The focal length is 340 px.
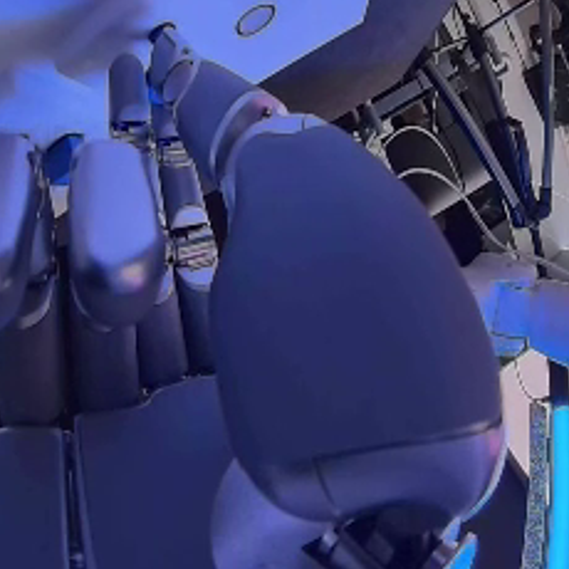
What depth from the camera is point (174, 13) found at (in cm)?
11.0

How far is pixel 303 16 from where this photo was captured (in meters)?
0.177

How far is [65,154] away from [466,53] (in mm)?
834

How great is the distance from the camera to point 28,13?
0.072 meters

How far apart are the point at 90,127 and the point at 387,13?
256 millimetres

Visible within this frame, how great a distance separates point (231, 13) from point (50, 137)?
0.371ft

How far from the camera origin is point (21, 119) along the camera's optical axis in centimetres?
11.7

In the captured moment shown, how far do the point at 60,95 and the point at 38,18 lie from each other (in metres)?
0.047

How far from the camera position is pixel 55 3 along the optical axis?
7.6 centimetres

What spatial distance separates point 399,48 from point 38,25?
42.1 centimetres

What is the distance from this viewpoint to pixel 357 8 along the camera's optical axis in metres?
0.207

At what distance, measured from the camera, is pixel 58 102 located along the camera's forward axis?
0.402 feet

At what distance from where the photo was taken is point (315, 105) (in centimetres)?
41.9

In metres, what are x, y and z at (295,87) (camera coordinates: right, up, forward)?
(0.014, 0.158, 0.311)

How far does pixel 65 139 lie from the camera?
145 mm

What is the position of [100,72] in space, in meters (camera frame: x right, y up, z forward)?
(-0.084, 0.074, 0.121)

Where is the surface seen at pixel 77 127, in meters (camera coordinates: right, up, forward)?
(-0.115, 0.065, 0.151)

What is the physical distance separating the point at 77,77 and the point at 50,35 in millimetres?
29
